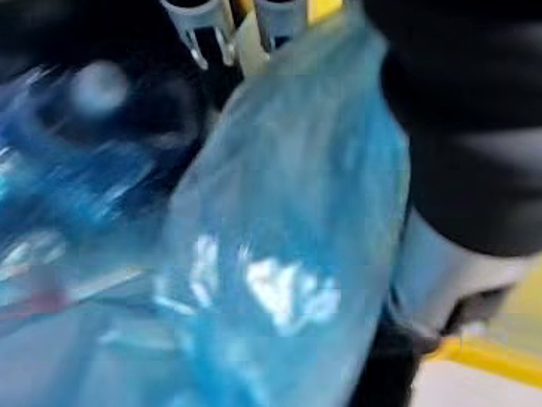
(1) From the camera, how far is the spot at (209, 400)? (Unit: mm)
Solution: 129 mm
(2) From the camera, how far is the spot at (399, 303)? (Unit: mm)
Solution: 111 mm
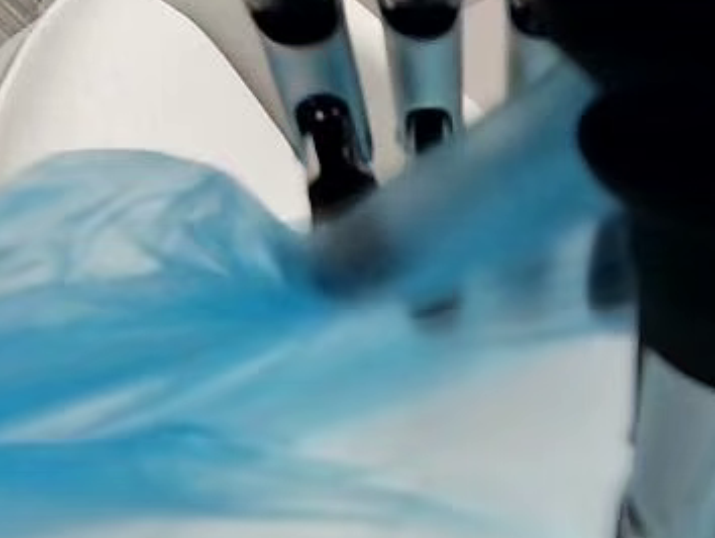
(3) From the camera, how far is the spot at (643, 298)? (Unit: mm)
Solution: 61 mm
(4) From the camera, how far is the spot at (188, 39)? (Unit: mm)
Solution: 741 mm
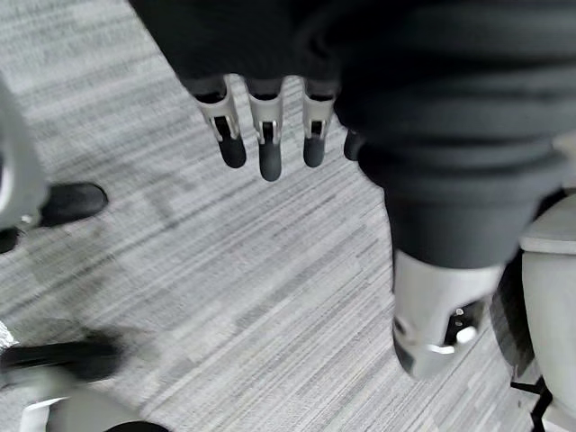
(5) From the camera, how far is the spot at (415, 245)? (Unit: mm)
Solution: 72 mm
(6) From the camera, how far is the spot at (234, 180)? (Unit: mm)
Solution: 593 mm
